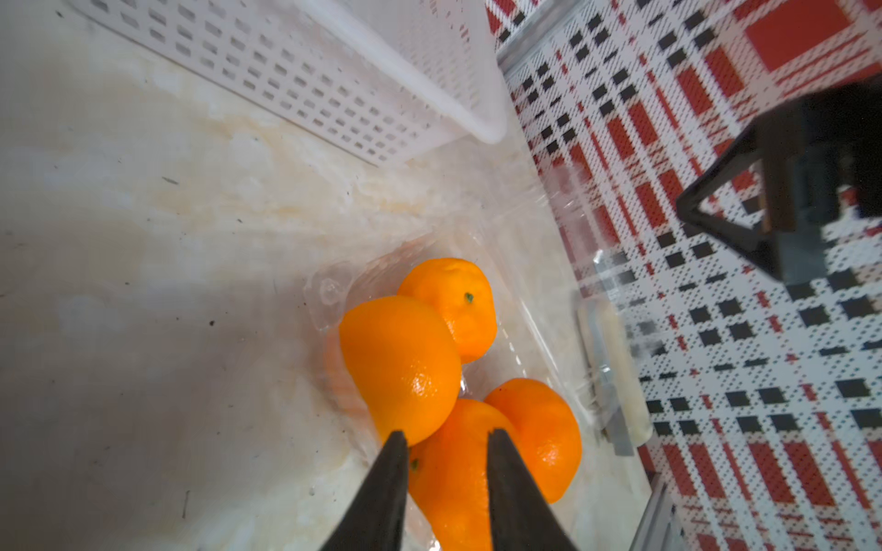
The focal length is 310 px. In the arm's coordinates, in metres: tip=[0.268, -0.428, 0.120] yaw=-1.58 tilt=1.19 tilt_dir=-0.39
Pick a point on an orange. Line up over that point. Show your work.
Orange: pixel (396, 341)
Going straight down, the gripper lands at: (305, 463)
Gap right in the image ~ 0.008 m
Gap up in the image ~ 0.046 m
Image right, in the arm's axes = (cos(yaw), sin(yaw)) = (cos(-1.58), sin(-1.58)) = (-0.009, -1.000)
Image up, in the arm's axes = (-sin(yaw), cos(yaw)) = (1.000, -0.009)
Move = gap right * image right + gap up * image up = 0.008 * (-0.009, -1.000) + 0.046 * (1.000, -0.009) = (0.046, -0.008) m
Target = tip + move = (0.268, -0.428) + (0.046, -0.008) = (0.314, -0.436) m
Distance to move = sqrt(0.046**2 + (-0.008)**2) = 0.047 m
Lined up before moving (within 0.02 m)? 0.047 >= 0.02, so no
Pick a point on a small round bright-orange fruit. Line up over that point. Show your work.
Small round bright-orange fruit: pixel (540, 416)
Going straight down, the gripper lands at: (305, 463)
Gap right in the image ~ 0.118 m
Gap up in the image ~ 0.026 m
Image right, in the arm's axes = (cos(yaw), sin(yaw)) = (cos(-1.58), sin(-1.58)) = (-0.009, -1.000)
Image up, in the arm's axes = (-sin(yaw), cos(yaw)) = (1.000, -0.009)
Move = gap right * image right + gap up * image up = 0.118 * (-0.009, -1.000) + 0.026 * (1.000, -0.009) = (0.025, -0.118) m
Target = tip + move = (0.268, -0.428) + (0.025, -0.118) = (0.293, -0.546) m
Distance to move = sqrt(0.025**2 + (-0.118)**2) = 0.121 m
Lined up before moving (within 0.02 m)? 0.121 >= 0.02, so no
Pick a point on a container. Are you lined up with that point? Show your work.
Container: pixel (350, 282)
Going straight down, the gripper lands at: (305, 463)
Gap right in the image ~ 0.004 m
Gap up in the image ~ 0.102 m
Image right, in the arm's axes = (cos(yaw), sin(yaw)) = (cos(-1.58), sin(-1.58)) = (-0.009, -1.000)
Image up, in the arm's axes = (-sin(yaw), cos(yaw)) = (1.000, -0.009)
Move = gap right * image right + gap up * image up = 0.004 * (-0.009, -1.000) + 0.102 * (1.000, -0.009) = (0.102, -0.005) m
Target = tip + move = (0.268, -0.428) + (0.102, -0.005) = (0.370, -0.433) m
Distance to move = sqrt(0.102**2 + (-0.005)**2) = 0.102 m
Lined up (within 0.02 m)? 0.102 >= 0.02, so no
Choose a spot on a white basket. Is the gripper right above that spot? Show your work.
White basket: pixel (353, 90)
Going straight down, the gripper lands at: (305, 463)
Gap right in the image ~ -0.046 m (measured parallel to the ground, though from here the point appears right of the landing spot)
Gap up in the image ~ 0.176 m
Image right, in the arm's axes = (cos(yaw), sin(yaw)) = (cos(-1.58), sin(-1.58)) = (-0.009, -1.000)
Image up, in the arm's axes = (-sin(yaw), cos(yaw)) = (1.000, -0.009)
Move = gap right * image right + gap up * image up = -0.046 * (-0.009, -1.000) + 0.176 * (1.000, -0.009) = (0.176, 0.044) m
Target = tip + move = (0.268, -0.428) + (0.176, 0.044) = (0.444, -0.384) m
Distance to move = sqrt(0.176**2 + 0.044**2) = 0.181 m
Lined up (within 0.02 m)? 0.181 >= 0.02, so no
